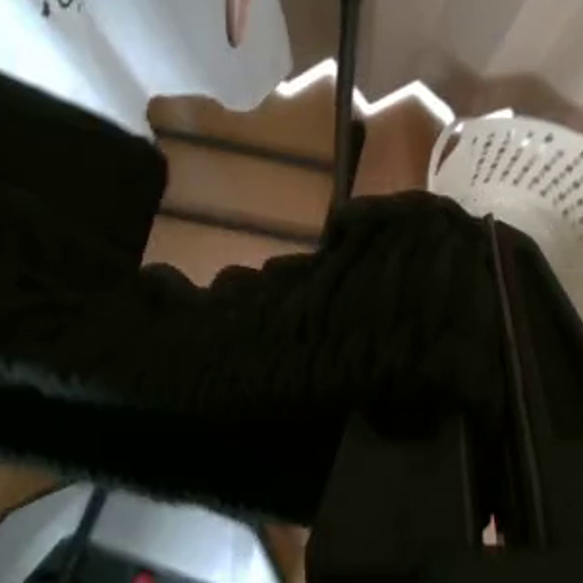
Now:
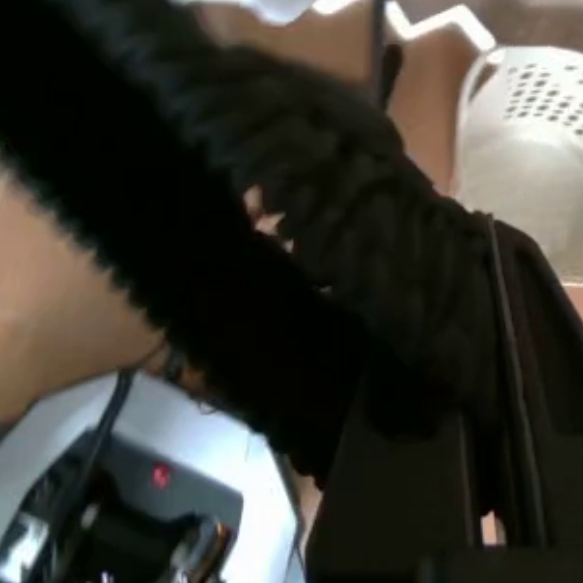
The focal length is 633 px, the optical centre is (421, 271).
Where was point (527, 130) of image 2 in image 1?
[494, 195]
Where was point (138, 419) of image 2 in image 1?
[114, 530]
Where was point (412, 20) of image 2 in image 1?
[370, 98]
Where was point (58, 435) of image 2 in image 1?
[30, 551]
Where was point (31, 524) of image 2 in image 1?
out of view
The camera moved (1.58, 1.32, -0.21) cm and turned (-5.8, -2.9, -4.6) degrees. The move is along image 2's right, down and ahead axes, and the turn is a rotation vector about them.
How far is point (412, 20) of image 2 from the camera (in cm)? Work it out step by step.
Match in image 1: (370, 98)
Lens distortion: small
With the camera's turn undone = (370, 98) rotated by (5.8, 2.9, 4.6) degrees = (418, 25)
Parallax in x = 418 - 412 = 6 px, too small to triangulate
Depth ≈ 128.2 cm
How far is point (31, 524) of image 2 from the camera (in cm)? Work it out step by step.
Match in image 1: out of view, so can't triangulate
Depth ≈ 96.9 cm
